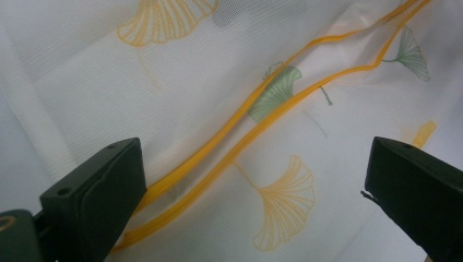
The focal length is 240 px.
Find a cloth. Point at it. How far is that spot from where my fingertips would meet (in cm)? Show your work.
Where the fingertips would meet: at (251, 146), depth ≈ 11.4 cm
Cloth: at (177, 73), depth ≈ 14.1 cm
Ahead = object depth − fingertip depth = 14.1 − 11.4 = 2.7 cm
Right of the fingertips ≈ -4.2 cm
Down from the fingertips ≈ -4.2 cm
Straight-line distance = √(ahead² + right² + down²) = √(2.7² + (-4.2)² + (-4.2)²) = 6.5 cm
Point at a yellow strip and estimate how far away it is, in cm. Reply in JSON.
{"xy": [133, 236], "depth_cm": 11.3}
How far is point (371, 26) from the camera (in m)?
0.197
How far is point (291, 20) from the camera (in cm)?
17.6
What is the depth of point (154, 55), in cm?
14.1
